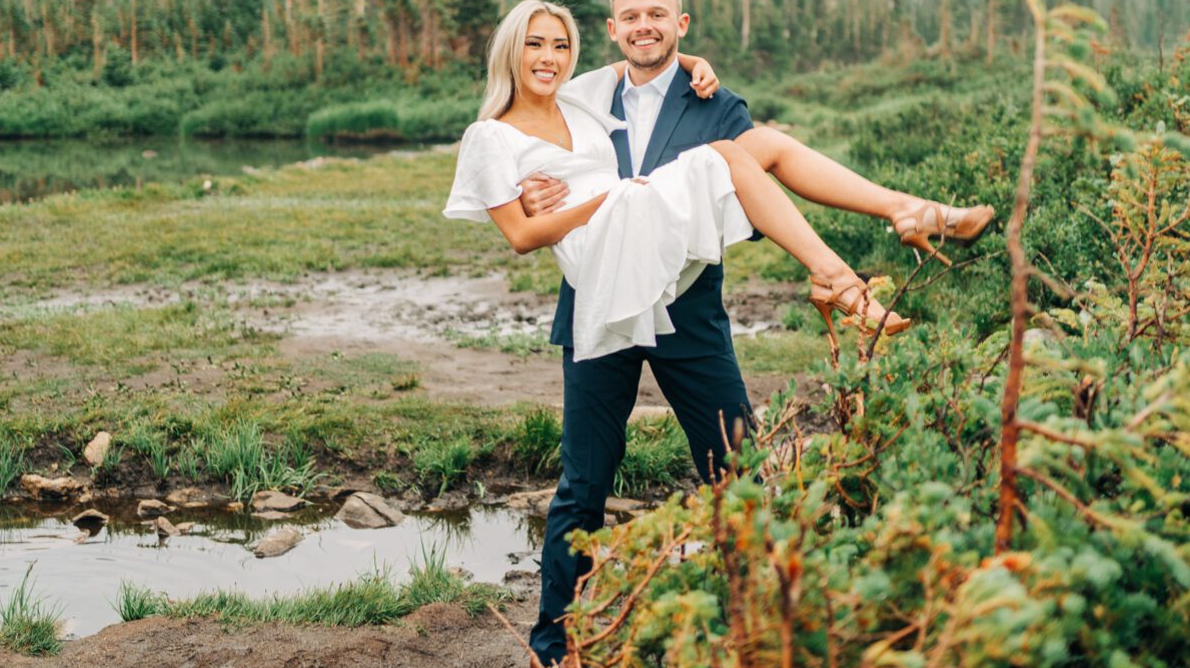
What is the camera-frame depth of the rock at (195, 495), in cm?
654.7
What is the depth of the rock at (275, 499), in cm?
645.3
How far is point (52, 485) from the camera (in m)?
6.566
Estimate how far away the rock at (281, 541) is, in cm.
584.0
